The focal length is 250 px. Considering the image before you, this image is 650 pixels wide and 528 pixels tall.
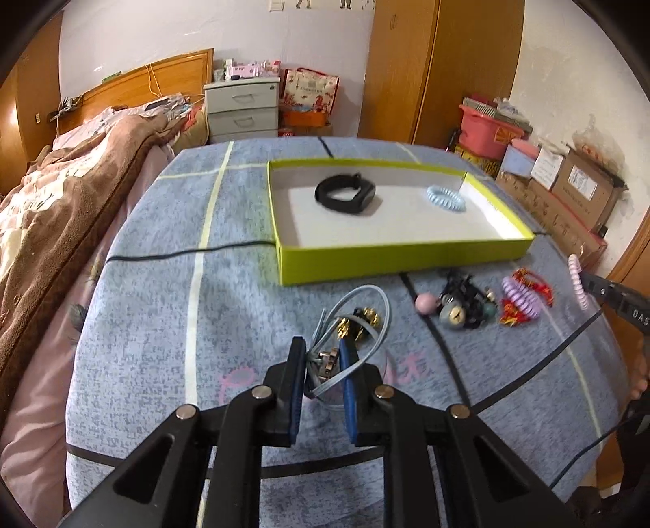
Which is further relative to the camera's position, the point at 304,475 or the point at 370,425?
the point at 304,475

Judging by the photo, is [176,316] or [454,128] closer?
[176,316]

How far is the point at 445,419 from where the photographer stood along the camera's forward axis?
6.2 centimetres

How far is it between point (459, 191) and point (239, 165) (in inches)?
12.51

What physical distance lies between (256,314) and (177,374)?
6.3 cm

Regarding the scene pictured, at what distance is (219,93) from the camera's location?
3.028 ft

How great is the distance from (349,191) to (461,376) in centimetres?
21.8

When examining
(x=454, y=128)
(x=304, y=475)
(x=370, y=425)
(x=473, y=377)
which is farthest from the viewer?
(x=454, y=128)

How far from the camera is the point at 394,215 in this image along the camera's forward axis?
242 millimetres

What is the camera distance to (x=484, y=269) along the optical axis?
207 mm

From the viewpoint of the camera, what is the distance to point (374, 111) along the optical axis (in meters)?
1.305

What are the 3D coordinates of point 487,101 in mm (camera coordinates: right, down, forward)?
(749, -800, 718)

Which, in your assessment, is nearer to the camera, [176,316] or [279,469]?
[279,469]

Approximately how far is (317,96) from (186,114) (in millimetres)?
820

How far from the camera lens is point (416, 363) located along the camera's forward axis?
0.139m

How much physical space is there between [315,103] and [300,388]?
5.625 ft

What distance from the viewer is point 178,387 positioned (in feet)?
0.377

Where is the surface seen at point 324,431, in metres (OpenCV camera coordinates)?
(0.002, 0.078, 0.111)

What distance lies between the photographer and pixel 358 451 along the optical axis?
0.104 meters

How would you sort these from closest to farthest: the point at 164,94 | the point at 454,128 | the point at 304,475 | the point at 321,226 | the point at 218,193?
1. the point at 304,475
2. the point at 321,226
3. the point at 218,193
4. the point at 454,128
5. the point at 164,94

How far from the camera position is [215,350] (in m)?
0.134

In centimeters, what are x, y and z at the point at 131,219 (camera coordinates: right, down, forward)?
(-20.8, -6.5, 20.9)

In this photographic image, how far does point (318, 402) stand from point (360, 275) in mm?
94
